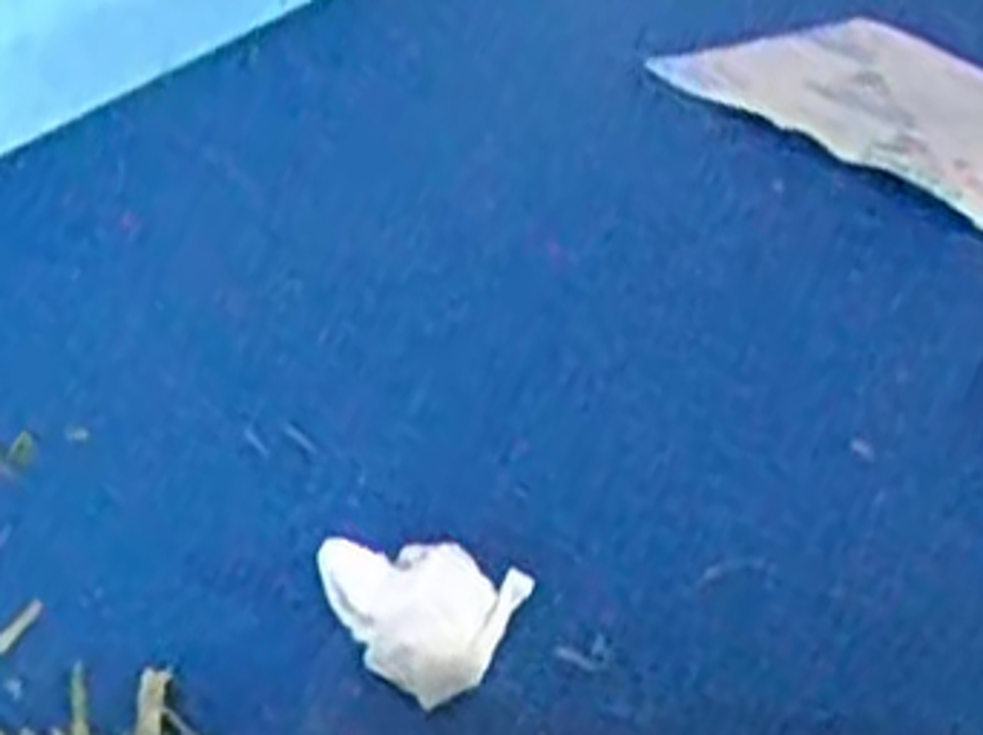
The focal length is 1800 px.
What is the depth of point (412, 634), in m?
0.451
